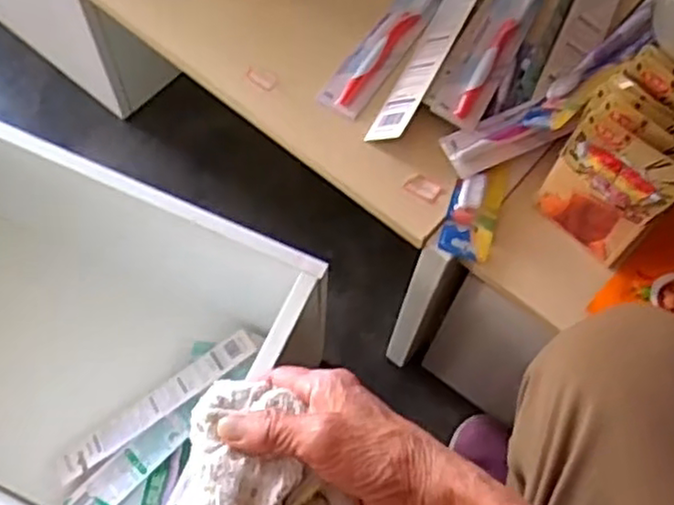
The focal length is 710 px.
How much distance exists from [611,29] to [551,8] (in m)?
0.064

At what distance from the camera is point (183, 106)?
0.988 meters

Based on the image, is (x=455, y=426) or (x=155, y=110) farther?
(x=155, y=110)

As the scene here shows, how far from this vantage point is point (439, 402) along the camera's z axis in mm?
842

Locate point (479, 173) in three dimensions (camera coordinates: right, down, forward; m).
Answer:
(0.117, -0.065, 0.580)

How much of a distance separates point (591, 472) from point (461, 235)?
0.821ft

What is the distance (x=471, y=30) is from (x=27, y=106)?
634 mm

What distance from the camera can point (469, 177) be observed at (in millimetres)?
581

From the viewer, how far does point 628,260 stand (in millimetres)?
583

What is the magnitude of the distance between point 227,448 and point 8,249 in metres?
0.647

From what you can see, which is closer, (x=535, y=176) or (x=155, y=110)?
(x=535, y=176)

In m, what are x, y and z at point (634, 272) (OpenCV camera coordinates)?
(0.242, 0.016, 0.577)

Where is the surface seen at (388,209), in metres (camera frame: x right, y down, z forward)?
(0.043, -0.036, 0.586)

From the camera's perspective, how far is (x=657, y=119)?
472 millimetres

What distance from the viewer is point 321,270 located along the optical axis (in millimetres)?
608

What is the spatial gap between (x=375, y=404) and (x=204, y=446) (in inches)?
3.62

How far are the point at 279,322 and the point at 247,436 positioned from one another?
0.757ft

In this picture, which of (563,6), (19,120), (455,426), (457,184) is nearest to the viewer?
(457,184)

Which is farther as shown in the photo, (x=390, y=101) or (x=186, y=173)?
(x=186, y=173)

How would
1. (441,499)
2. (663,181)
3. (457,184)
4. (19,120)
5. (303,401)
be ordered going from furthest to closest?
1. (19,120)
2. (457,184)
3. (663,181)
4. (303,401)
5. (441,499)

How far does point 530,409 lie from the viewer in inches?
16.55

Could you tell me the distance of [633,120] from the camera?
1.537 feet

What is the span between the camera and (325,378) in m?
0.388
